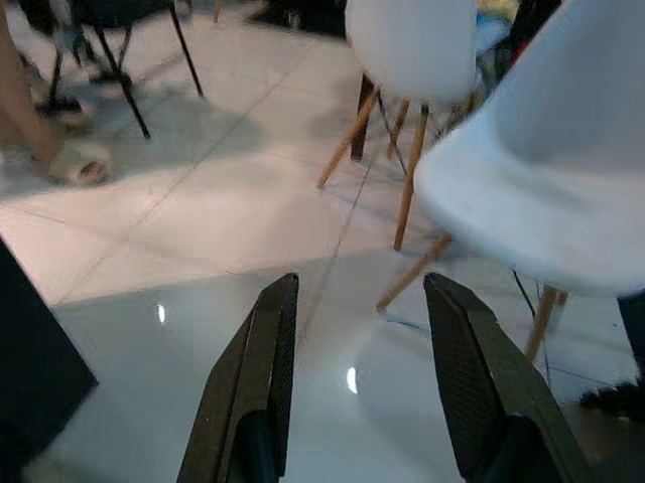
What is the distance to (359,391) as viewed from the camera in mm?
831

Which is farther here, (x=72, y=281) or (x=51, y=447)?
(x=72, y=281)

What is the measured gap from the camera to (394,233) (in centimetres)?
116.6

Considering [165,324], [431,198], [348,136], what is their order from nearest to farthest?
[431,198]
[165,324]
[348,136]

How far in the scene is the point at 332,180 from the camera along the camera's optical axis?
4.318 ft

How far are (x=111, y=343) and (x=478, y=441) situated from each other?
93.0 cm

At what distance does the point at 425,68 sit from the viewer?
846 millimetres

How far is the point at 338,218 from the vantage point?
1.190 meters

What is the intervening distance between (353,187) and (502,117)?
54.6cm

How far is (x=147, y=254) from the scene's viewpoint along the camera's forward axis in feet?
3.363

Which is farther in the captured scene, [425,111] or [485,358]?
[425,111]

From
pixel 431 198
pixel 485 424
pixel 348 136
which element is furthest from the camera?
pixel 348 136

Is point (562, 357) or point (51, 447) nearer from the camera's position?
point (51, 447)

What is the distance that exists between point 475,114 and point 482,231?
1.055 ft

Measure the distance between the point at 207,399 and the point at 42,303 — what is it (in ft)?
2.306

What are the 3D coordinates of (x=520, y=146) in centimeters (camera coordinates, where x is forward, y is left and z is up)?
(83.6, -40.1, 18.2)

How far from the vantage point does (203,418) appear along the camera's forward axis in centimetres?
6.9

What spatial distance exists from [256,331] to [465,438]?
0.150 ft

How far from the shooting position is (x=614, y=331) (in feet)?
3.250

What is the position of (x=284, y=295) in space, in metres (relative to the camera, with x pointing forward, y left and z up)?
(0.095, 0.009, -0.014)

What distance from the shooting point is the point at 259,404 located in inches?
2.71

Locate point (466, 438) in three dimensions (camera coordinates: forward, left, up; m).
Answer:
(0.079, -0.027, -0.039)

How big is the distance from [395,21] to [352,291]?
60.2 centimetres
